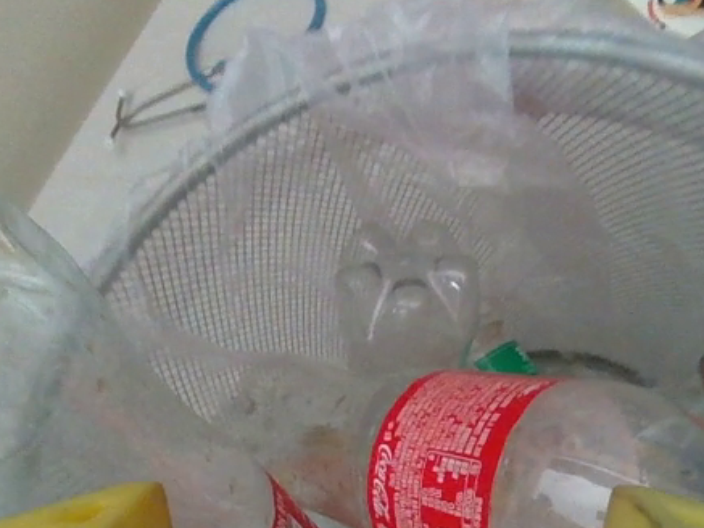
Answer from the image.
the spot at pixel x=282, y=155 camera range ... 22.0 cm.
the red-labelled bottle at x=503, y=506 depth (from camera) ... 13.6 cm.
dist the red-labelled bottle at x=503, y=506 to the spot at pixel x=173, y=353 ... 13.8 cm.
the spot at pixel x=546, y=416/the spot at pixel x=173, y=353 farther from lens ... The spot at pixel x=173, y=353.
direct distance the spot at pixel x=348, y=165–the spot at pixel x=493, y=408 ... 10.9 cm.
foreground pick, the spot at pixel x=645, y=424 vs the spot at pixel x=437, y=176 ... The spot at pixel x=645, y=424.
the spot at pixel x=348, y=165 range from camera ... 22.8 cm.
